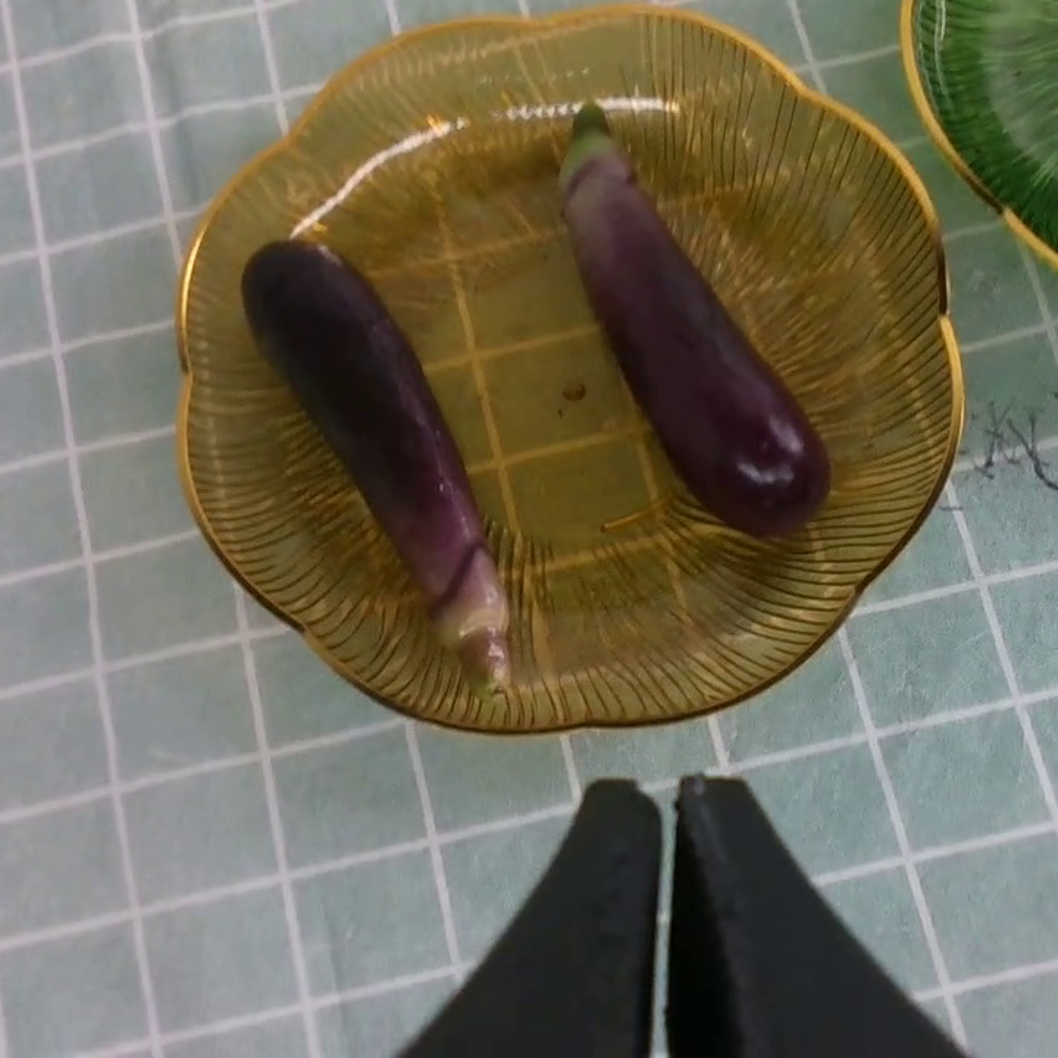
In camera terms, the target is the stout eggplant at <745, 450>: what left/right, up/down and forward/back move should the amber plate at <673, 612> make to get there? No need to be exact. 21 mm to the right, 50 mm up and 29 mm back
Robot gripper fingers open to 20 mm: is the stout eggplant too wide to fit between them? yes
